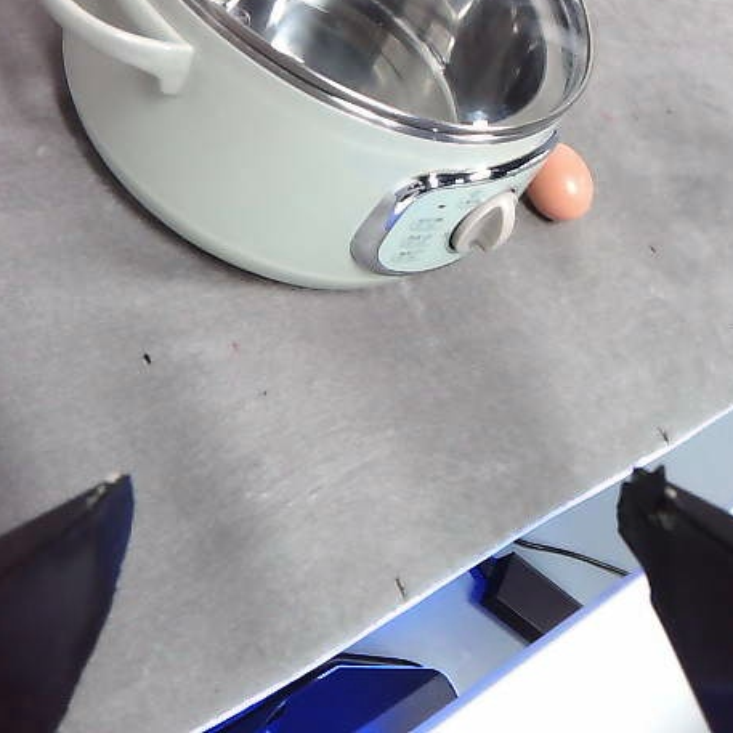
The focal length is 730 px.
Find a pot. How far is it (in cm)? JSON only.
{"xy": [339, 124], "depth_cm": 27.7}
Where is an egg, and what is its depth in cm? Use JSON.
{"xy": [558, 191], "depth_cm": 50.0}
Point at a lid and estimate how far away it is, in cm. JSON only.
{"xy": [435, 50], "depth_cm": 45.9}
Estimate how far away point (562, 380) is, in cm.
45.2
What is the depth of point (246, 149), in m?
0.295
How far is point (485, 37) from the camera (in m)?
0.433
